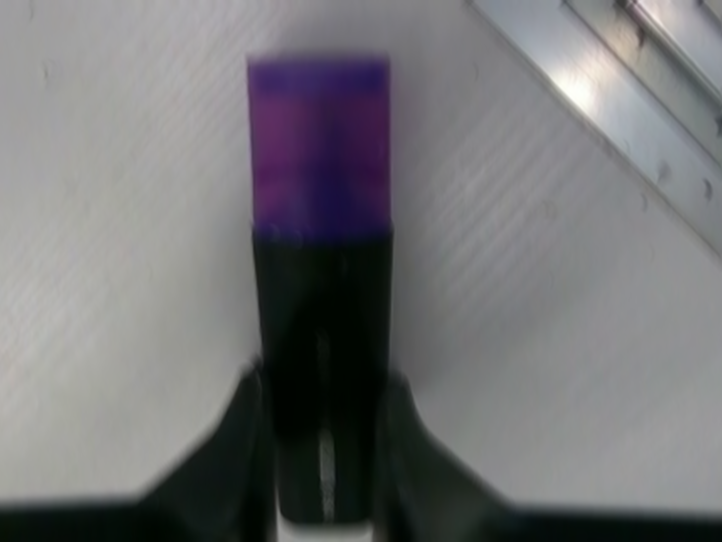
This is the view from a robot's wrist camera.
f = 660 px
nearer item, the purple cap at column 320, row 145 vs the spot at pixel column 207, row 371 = the purple cap at column 320, row 145
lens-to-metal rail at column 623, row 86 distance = 140mm
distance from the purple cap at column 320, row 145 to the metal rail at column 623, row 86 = 68mm
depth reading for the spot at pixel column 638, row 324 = 154mm
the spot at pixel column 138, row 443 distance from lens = 160mm
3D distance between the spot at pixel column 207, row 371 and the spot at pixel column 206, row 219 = 37mm
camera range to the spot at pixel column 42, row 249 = 143mm
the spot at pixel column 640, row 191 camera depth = 144mm
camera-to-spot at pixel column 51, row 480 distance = 163mm
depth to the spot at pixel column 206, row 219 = 142mm
